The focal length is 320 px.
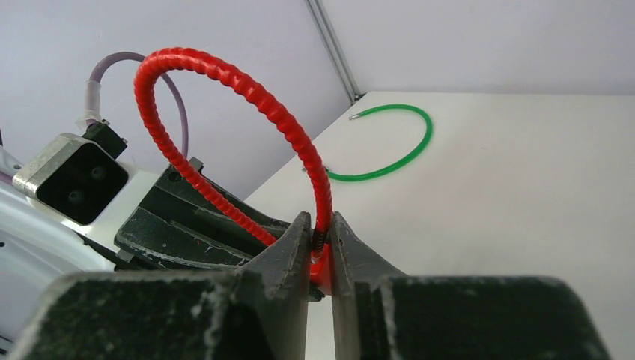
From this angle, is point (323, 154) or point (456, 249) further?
point (323, 154)

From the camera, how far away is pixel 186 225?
20.0 cm

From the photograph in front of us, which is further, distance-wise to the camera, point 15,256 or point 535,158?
point 535,158

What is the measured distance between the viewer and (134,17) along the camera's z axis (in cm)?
65.0

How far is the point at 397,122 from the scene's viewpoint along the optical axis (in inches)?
30.48

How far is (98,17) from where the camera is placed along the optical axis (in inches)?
24.19

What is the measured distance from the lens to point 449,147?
2.025 ft

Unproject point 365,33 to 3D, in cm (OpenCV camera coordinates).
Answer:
(12.0, -38.7, 84.5)

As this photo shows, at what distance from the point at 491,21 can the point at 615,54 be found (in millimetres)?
202

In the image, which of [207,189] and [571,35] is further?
[571,35]

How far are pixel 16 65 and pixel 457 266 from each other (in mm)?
791

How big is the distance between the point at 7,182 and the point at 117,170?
17.3cm

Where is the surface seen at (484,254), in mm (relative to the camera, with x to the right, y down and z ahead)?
(216, 97, 421)

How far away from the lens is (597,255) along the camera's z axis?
1.184 ft

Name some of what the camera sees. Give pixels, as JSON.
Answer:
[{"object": "red cable", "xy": [225, 71]}]

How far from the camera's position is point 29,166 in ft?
0.575

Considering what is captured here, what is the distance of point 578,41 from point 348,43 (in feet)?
1.777

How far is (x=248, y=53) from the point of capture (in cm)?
81.4
